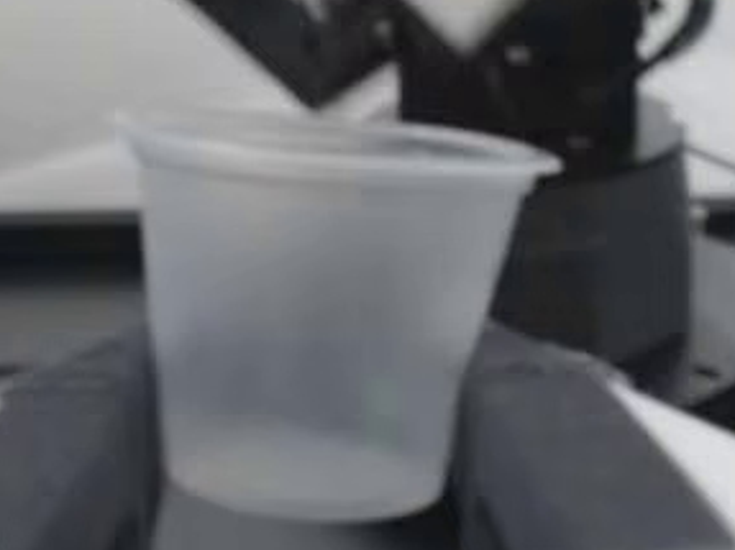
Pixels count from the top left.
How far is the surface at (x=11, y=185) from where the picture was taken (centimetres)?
89.9cm
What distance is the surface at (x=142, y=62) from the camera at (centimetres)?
88.6cm
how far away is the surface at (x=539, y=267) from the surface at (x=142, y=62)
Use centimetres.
39.4cm
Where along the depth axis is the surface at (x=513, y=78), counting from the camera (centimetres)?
57.4cm
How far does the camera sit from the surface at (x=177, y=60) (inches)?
34.9in
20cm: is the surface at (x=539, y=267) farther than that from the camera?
yes
